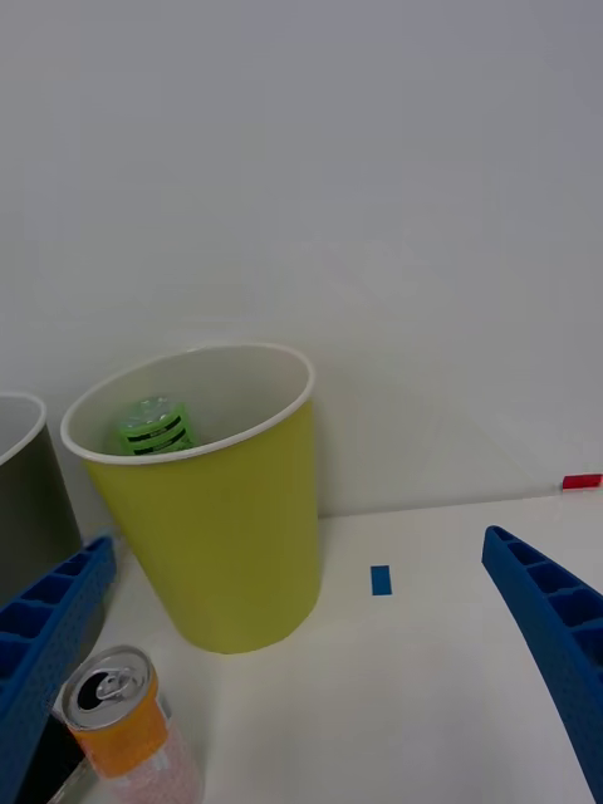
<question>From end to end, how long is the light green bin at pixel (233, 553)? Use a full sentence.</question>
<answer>End to end, the light green bin at pixel (233, 553) spans about 27.2 cm.</answer>
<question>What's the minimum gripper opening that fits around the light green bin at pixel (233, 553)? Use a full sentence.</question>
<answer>The true width of the light green bin at pixel (233, 553) is 17.0 cm.</answer>
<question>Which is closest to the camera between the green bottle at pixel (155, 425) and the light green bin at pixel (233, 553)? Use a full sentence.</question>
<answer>Between the green bottle at pixel (155, 425) and the light green bin at pixel (233, 553), the one closer to the camera is the light green bin.</answer>
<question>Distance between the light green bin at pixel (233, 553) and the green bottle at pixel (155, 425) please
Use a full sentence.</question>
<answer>The direct distance between the light green bin at pixel (233, 553) and the green bottle at pixel (155, 425) works out to 13.8 cm.</answer>
